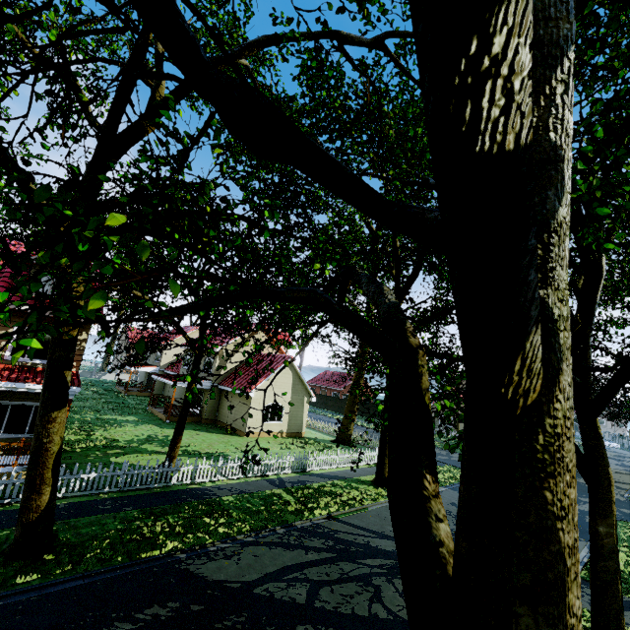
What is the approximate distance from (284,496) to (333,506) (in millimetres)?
2172

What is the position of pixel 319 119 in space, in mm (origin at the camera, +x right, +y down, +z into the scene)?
(141, -6237, 10055)

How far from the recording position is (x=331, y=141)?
11289mm

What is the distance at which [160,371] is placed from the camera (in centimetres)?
3869

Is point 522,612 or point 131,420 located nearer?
point 522,612

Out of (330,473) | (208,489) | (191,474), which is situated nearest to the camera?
(208,489)

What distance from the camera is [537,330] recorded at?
1.37 metres

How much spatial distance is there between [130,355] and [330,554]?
1269 cm

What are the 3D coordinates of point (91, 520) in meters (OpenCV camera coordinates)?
(-6.98, 6.39, 9.81)

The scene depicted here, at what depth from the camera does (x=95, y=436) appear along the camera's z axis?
18297mm

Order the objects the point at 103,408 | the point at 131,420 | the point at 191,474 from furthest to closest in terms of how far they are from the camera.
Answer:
the point at 103,408 → the point at 131,420 → the point at 191,474

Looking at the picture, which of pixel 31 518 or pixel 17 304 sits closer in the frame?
pixel 17 304

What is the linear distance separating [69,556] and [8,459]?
6.94m

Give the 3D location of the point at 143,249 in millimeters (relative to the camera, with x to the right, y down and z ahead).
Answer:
(-1327, -506, 2434)

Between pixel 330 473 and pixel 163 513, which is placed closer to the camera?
pixel 163 513

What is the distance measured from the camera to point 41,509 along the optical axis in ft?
26.2

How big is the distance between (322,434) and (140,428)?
51.7 feet

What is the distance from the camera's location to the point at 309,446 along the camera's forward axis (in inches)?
950

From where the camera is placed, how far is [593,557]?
811 centimetres

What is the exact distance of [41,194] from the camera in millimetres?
2164

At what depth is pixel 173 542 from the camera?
940cm

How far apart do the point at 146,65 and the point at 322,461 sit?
21.8 m

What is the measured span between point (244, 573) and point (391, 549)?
5304 millimetres
